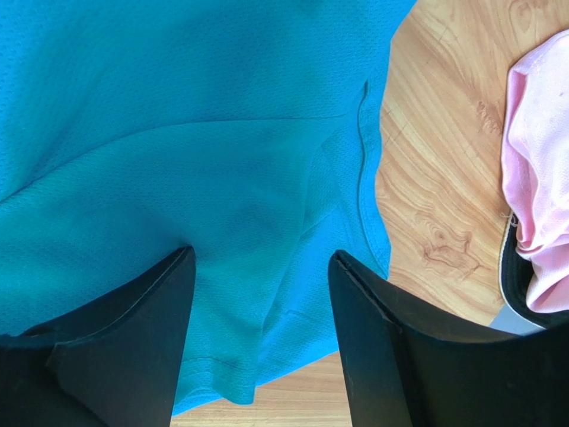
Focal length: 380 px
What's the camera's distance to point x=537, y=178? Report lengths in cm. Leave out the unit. 25.0
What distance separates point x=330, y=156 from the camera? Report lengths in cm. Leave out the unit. 16.9
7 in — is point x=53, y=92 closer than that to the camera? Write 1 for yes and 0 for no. 1
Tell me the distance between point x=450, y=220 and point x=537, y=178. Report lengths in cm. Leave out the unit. 6.0
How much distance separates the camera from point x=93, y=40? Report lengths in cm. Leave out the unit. 10.5
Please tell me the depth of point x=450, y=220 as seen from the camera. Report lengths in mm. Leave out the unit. 254
